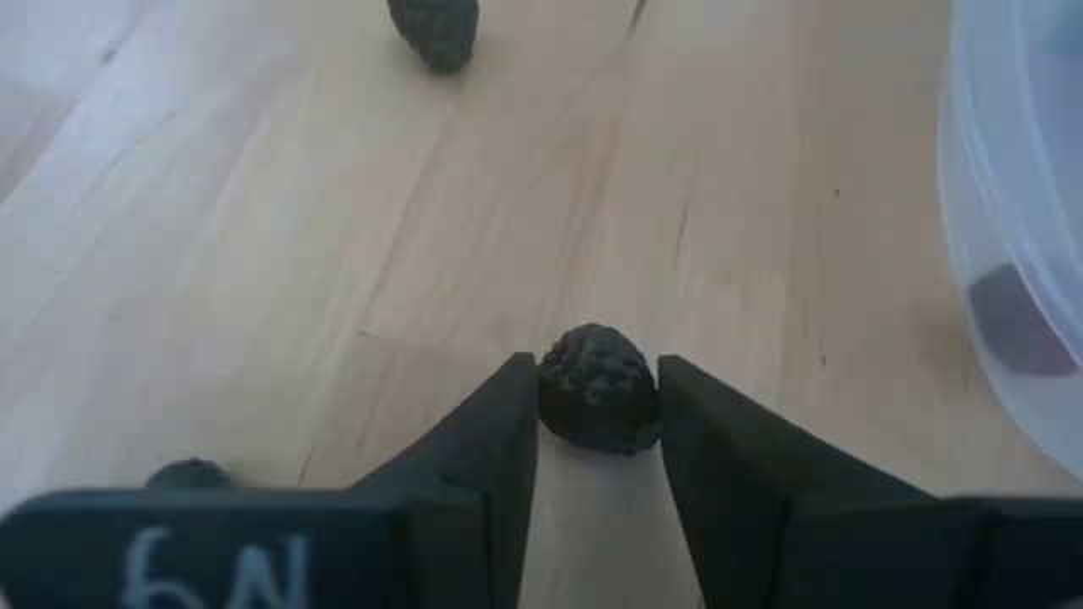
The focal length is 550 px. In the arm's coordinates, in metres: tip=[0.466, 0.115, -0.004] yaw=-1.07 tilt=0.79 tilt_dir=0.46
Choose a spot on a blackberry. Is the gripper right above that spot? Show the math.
Blackberry: pixel (598, 388)
Going straight down, the gripper lands at: (595, 397)
Offset right in the picture ≈ -0.002 m
Offset up in the picture ≈ -0.004 m
Picture right, in the arm's axes = (cos(yaw), sin(yaw)) = (cos(-1.07), sin(-1.07)) = (0.480, -0.877)
Picture up, in the arm's axes = (-sin(yaw), cos(yaw)) = (0.877, 0.480)
Move = offset right × picture right + offset up × picture up = -0.002 × (0.480, -0.877) + (-0.004) × (0.877, 0.480) = (-0.004, 0.000) m
New position = tip + move = (0.466, 0.115) + (-0.004, 0.000) = (0.462, 0.115) m
Length of the move = √((-0.004)² + 0.000²) = 0.004 m
Lined up (within 0.02 m)? 0.004 < 0.02, so yes
